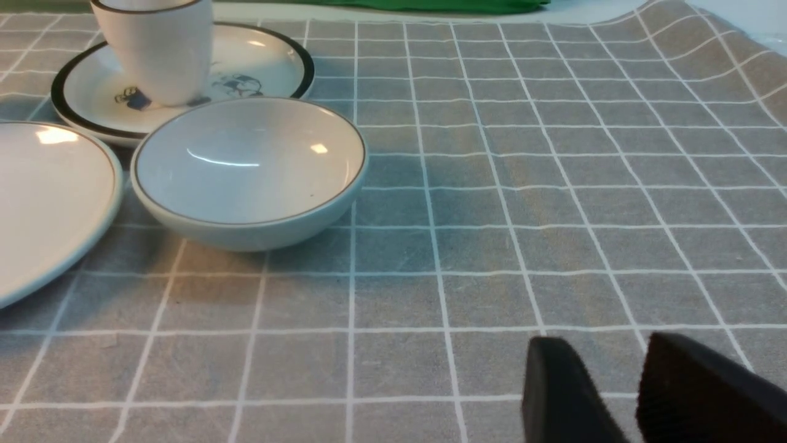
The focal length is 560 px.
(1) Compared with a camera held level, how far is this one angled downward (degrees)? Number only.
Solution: 41
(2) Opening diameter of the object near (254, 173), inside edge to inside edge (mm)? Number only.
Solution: 121
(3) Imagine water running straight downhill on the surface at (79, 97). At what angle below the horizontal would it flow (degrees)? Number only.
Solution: 40
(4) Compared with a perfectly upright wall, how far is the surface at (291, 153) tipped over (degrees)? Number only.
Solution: 43
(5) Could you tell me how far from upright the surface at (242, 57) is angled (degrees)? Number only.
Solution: 79
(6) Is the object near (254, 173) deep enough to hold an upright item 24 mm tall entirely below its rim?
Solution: yep
